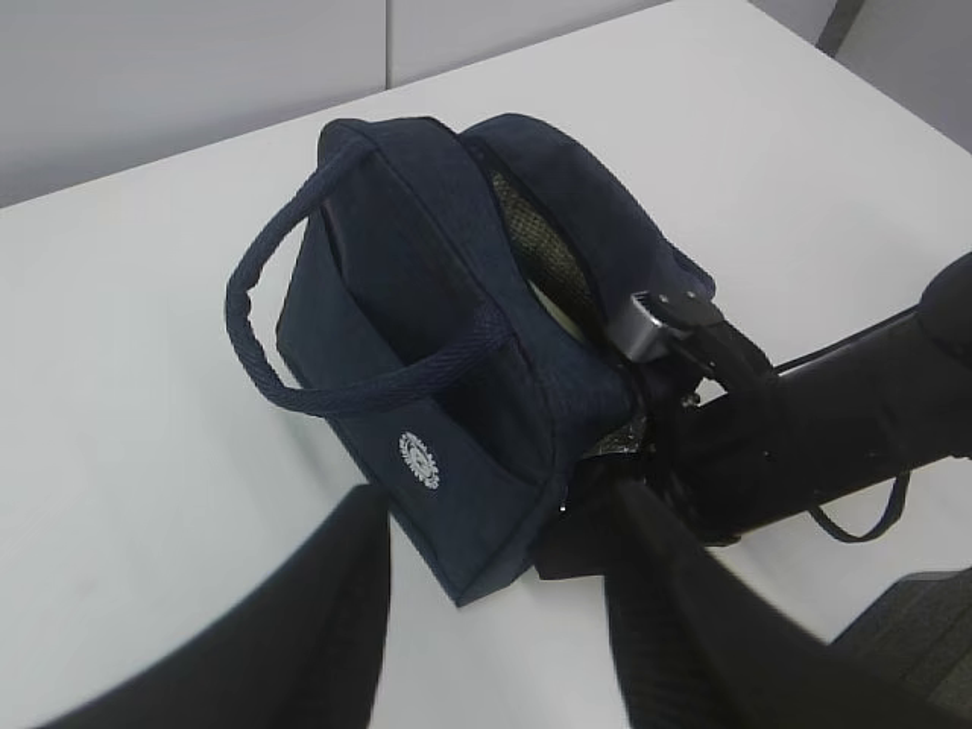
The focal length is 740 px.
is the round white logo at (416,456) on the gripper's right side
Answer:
no
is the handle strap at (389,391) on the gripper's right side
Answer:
no
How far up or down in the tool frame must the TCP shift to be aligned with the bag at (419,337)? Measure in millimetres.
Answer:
38 millimetres down
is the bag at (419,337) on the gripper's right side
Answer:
no
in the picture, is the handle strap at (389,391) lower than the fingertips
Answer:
no
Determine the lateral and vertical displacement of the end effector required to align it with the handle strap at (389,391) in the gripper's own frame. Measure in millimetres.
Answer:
42 millimetres left and 47 millimetres down
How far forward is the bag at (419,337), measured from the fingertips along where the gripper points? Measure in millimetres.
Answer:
201 millimetres
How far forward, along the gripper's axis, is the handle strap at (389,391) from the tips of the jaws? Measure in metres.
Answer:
0.165 metres
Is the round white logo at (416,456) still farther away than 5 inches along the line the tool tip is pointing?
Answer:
yes
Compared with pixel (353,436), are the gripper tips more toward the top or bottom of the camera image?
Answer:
bottom
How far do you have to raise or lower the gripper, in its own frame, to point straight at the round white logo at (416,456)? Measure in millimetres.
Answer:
103 millimetres down
